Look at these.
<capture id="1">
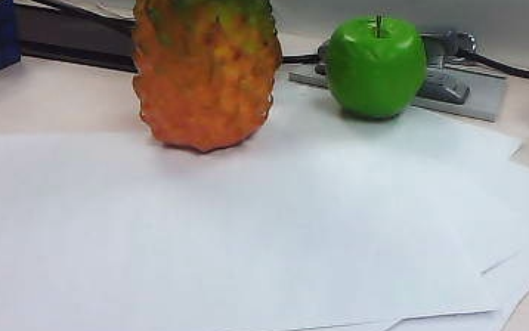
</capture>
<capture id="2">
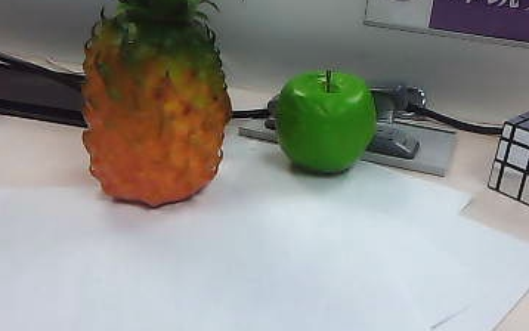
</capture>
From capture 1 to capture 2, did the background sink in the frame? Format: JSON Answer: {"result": "yes"}
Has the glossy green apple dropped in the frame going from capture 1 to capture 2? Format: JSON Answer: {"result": "yes"}
